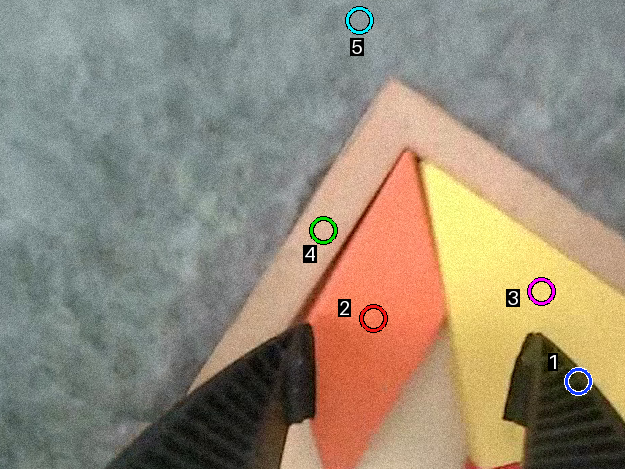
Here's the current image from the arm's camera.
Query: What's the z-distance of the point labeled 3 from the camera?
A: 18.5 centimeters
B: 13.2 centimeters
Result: B
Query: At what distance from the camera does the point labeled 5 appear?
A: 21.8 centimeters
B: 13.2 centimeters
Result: B
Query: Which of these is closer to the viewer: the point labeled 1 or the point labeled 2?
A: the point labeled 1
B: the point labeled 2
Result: A
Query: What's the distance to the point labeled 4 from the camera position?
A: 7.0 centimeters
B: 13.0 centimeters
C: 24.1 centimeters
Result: B
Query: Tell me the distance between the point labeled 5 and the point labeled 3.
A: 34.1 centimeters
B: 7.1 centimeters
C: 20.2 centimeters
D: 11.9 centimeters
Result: B
